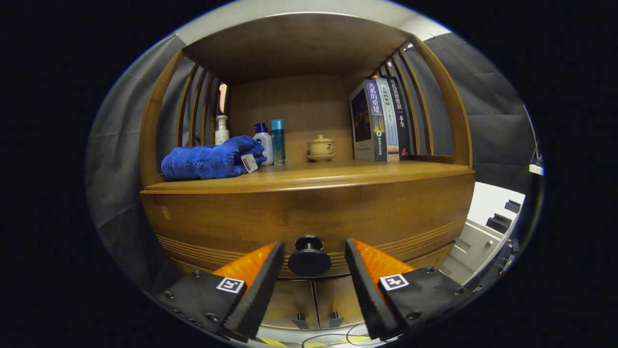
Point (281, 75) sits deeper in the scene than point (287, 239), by 27.8 centimetres.
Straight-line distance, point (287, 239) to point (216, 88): 52.9 centimetres.
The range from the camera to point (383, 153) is 34.0 centimetres.
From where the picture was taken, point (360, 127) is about 40.9 centimetres away.
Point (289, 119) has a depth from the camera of 48.8 centimetres.
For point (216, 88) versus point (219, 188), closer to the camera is point (219, 188).
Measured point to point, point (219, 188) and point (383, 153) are 33.6 centimetres apart.
